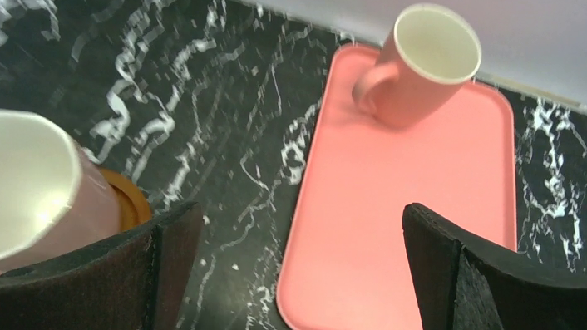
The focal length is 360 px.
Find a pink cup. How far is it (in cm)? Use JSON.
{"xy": [407, 88], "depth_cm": 31.0}
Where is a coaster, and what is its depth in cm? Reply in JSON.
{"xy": [135, 213], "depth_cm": 29.2}
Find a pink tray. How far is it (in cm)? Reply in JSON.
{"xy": [439, 164], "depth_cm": 38.2}
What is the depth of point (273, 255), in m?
0.313
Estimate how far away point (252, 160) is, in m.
0.342
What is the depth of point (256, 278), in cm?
30.3
